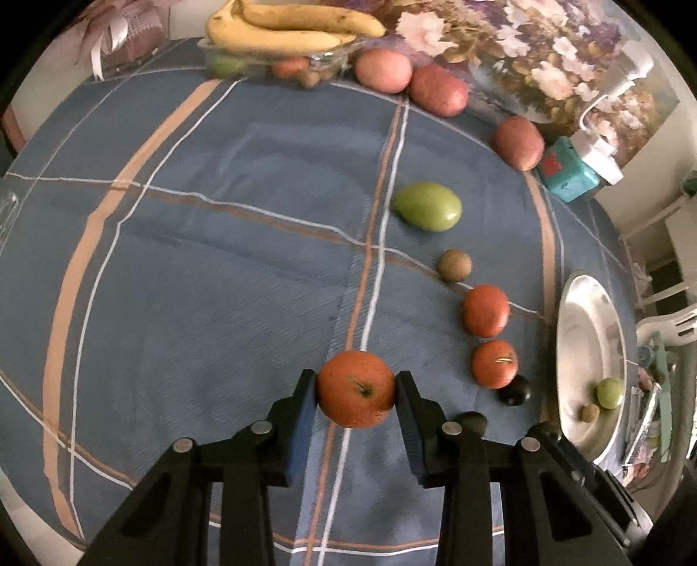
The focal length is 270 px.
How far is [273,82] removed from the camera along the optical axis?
21.4 cm

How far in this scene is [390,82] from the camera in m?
0.236

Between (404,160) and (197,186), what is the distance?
0.591 feet

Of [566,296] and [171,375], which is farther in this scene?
[566,296]

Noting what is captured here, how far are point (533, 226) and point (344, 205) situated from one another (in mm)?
224

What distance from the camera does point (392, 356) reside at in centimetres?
16.9

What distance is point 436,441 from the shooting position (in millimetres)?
71

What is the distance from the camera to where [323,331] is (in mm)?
161

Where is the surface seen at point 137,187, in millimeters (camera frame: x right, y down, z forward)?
(-173, -95, 148)

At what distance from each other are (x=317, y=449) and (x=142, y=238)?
18.3 centimetres

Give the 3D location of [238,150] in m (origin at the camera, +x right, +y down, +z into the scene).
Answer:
(-0.093, -0.127, 0.179)

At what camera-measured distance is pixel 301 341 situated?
6.16 inches

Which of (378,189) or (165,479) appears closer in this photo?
(165,479)

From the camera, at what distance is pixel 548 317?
8.82 inches

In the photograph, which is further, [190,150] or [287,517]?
[190,150]

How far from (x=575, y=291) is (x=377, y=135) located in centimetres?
28.4

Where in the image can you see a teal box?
[567, 173]

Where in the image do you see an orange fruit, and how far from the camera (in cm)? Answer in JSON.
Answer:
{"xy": [356, 388], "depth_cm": 10.1}

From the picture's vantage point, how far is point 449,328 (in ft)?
0.610
